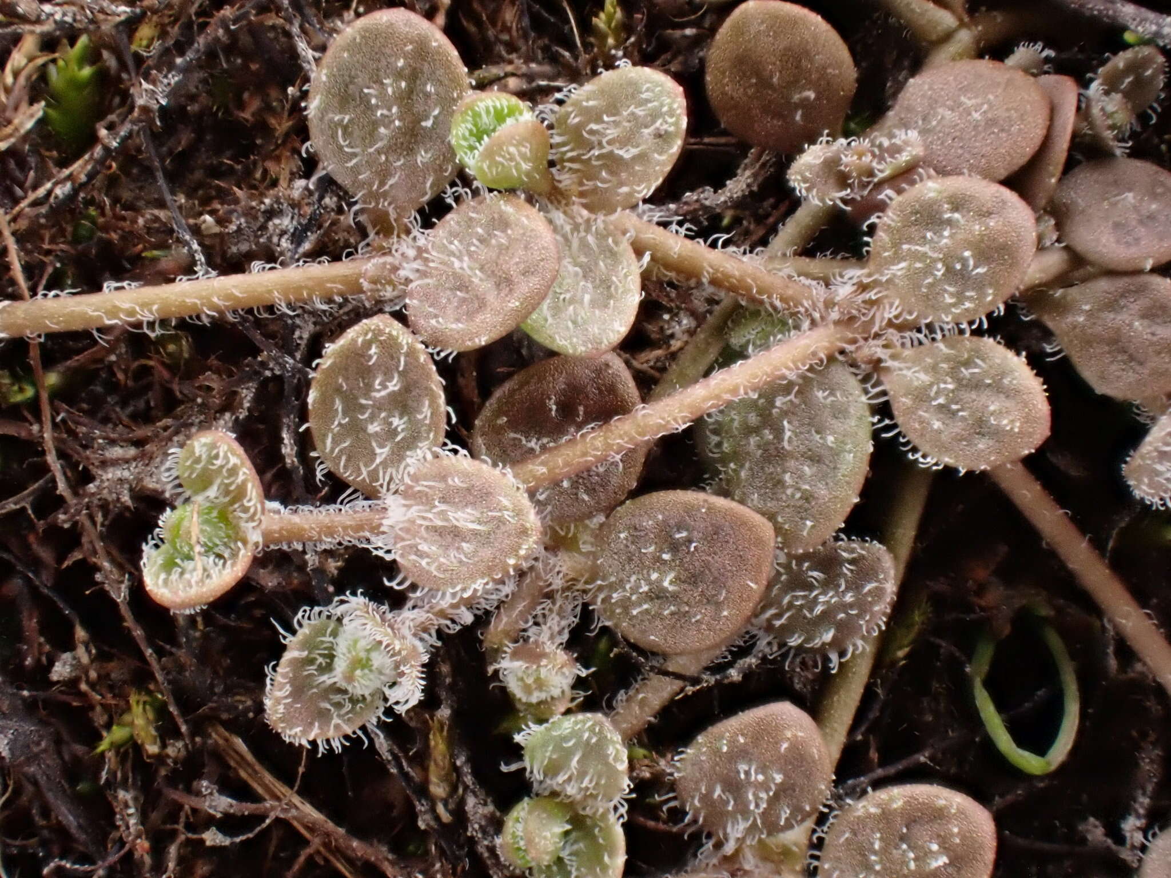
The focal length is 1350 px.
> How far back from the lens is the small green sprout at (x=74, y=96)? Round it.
4 centimeters
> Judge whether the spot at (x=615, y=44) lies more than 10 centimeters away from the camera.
no
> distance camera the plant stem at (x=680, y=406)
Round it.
4 centimeters
